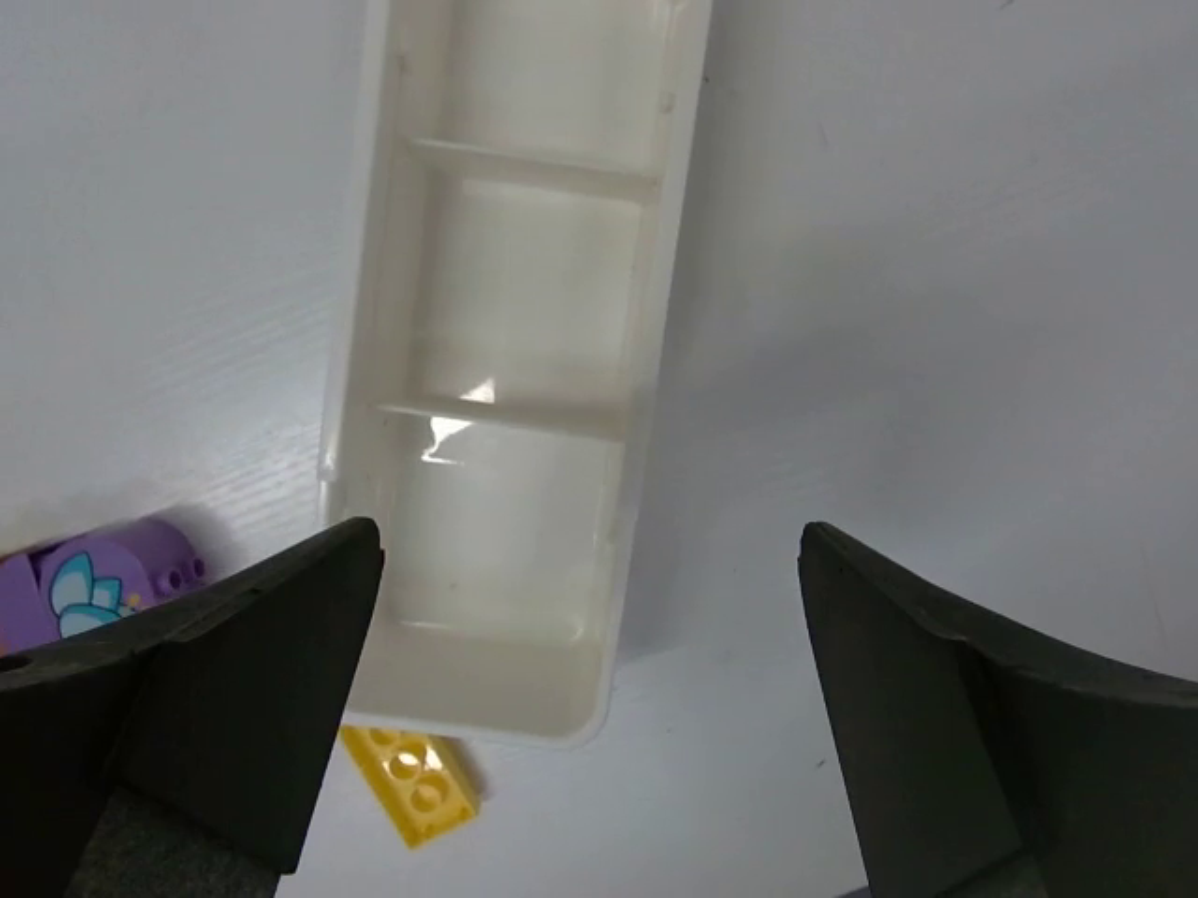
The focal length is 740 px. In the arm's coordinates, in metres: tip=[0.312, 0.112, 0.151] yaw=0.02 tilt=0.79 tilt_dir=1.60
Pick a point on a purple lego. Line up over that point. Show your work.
Purple lego: at (68, 588)
Where the gripper would land: (606, 464)
Error right in the image ~ -0.188 m
Error up in the image ~ -0.040 m
Image right, in the arm's axes = (cos(yaw), sin(yaw)) = (cos(0.02), sin(0.02)) = (1.000, 0.020)
Image up, in the arm's axes = (-sin(yaw), cos(yaw)) = (-0.020, 1.000)
Move = error right * image right + error up * image up = -0.188 * (1.000, 0.020) + (-0.040) * (-0.020, 1.000) = (-0.187, -0.044) m
Target = tip + move = (0.312, 0.112) + (-0.187, -0.044) = (0.125, 0.068) m
Length of the move = sqrt((-0.187)**2 + (-0.044)**2) = 0.192 m
Lined up already (within 0.02 m)? 0.192 >= 0.02, so no
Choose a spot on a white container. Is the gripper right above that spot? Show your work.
White container: at (526, 126)
Where the gripper would land: (606, 464)
Error right in the image ~ -0.029 m
Error up in the image ~ 0.126 m
Image right, in the arm's axes = (cos(yaw), sin(yaw)) = (cos(0.02), sin(0.02)) = (1.000, 0.020)
Image up, in the arm's axes = (-sin(yaw), cos(yaw)) = (-0.020, 1.000)
Move = error right * image right + error up * image up = -0.029 * (1.000, 0.020) + 0.126 * (-0.020, 1.000) = (-0.032, 0.125) m
Target = tip + move = (0.312, 0.112) + (-0.032, 0.125) = (0.280, 0.237) m
Length of the move = sqrt((-0.032)**2 + 0.125**2) = 0.129 m
Lined up (within 0.02 m)? 0.129 >= 0.02, so no
